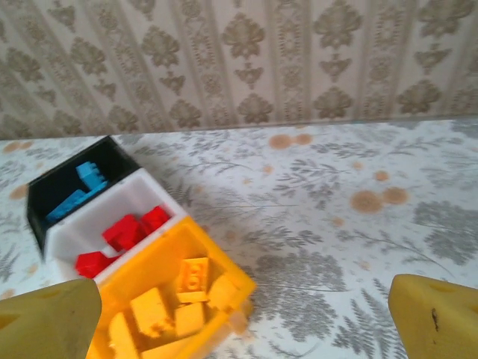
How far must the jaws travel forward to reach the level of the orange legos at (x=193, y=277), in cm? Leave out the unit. 19.5
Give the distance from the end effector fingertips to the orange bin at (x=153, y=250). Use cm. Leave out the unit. 25.3
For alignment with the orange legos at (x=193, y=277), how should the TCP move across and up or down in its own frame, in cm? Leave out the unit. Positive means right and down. -5.7, 18.1
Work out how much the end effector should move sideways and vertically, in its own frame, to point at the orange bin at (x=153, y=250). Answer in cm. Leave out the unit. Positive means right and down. -9.7, 13.6
